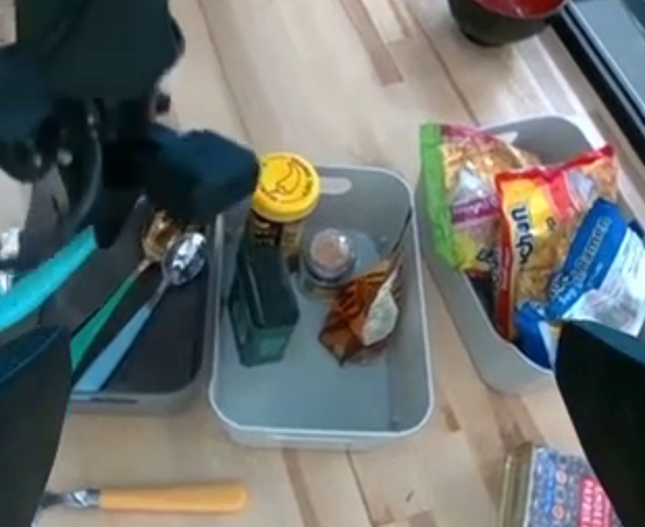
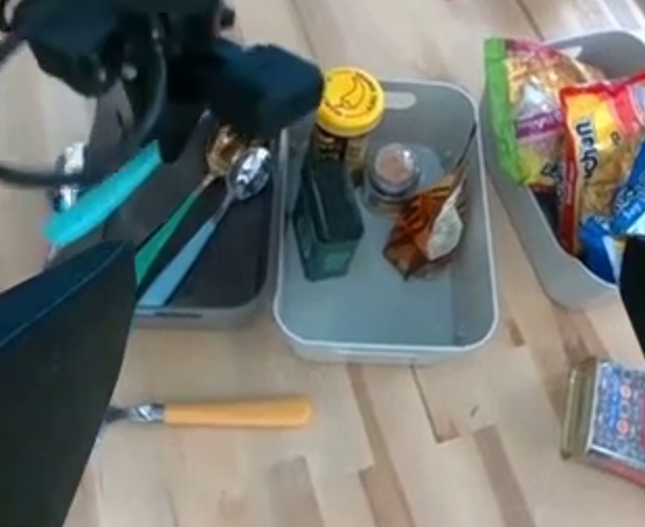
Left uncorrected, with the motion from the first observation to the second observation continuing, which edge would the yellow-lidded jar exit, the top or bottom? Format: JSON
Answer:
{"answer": "top"}
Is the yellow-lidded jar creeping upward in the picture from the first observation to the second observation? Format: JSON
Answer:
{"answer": "yes"}
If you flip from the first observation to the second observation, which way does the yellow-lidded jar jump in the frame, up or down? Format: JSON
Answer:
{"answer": "up"}
